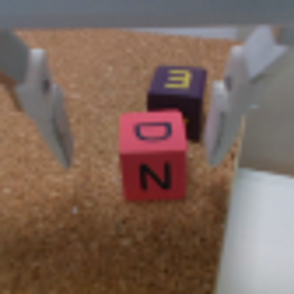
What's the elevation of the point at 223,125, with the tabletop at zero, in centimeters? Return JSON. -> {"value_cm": 5.4}
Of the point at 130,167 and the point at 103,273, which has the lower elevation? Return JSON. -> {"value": "point at 103,273"}
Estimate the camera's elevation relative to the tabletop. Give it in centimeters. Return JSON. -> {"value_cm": 15.4}
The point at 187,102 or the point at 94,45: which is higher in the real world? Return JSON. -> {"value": "point at 187,102"}
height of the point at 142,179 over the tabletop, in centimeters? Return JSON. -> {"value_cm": 1.8}
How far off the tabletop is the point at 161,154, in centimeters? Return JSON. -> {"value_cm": 3.5}
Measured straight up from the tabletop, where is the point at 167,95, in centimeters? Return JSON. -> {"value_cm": 3.4}
